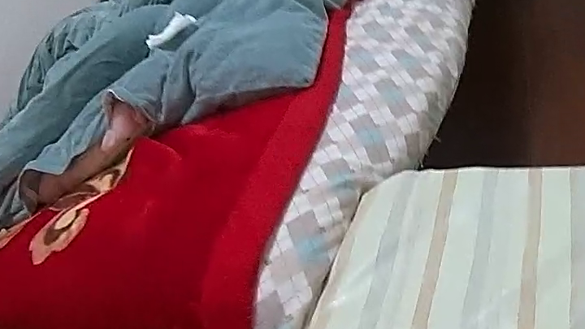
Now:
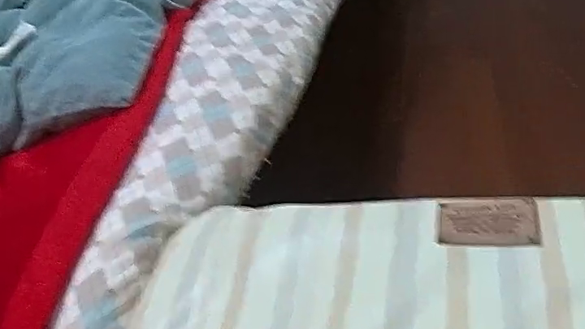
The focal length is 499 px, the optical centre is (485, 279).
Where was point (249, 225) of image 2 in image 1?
[445, 180]
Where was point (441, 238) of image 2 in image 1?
out of view
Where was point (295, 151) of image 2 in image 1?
hidden
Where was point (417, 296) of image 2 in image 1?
out of view
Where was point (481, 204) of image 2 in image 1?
out of view
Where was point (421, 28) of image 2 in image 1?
[536, 33]
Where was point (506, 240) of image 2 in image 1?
out of view
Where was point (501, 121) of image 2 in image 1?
out of view
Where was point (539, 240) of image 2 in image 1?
out of view
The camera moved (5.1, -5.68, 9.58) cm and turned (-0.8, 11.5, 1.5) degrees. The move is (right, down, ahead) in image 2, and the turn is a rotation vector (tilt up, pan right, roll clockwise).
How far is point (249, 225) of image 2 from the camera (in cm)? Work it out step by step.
Same point in image 1: (445, 180)
Lens distortion: too large to triangulate
Depth by eye ~ 36.7 cm
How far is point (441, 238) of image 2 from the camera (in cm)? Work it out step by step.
Same point in image 1: out of view, so can't triangulate
Depth by eye ~ 35.7 cm
